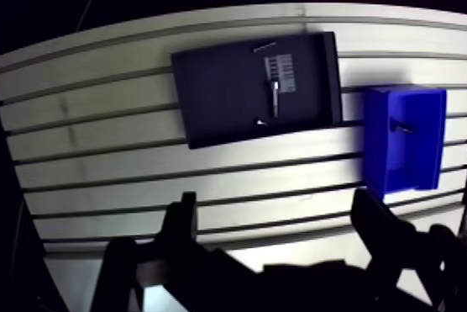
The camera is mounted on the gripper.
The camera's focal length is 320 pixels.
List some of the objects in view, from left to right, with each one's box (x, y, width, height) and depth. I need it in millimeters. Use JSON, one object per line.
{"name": "black tray", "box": [172, 32, 170, 116], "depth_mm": 400}
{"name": "metal bolt", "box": [271, 81, 8, 37], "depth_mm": 399}
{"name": "blue plastic bin", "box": [364, 86, 83, 113], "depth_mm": 432}
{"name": "metal bolt", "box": [390, 119, 23, 15], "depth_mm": 427}

